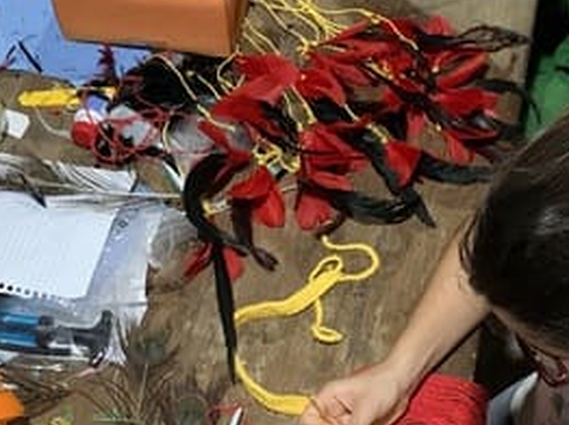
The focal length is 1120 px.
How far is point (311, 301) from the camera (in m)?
1.243
